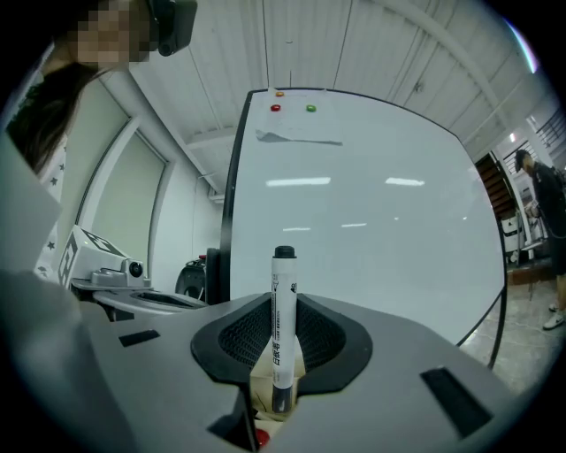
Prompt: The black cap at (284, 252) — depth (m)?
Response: 0.094 m.

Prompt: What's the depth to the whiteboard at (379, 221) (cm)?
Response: 21.6 cm.

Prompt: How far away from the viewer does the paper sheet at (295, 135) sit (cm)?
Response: 26.7 cm.

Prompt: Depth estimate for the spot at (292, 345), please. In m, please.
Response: 0.086 m.

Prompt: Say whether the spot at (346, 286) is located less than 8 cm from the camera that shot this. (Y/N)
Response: N.

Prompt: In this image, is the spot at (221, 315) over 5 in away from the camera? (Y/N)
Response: N.

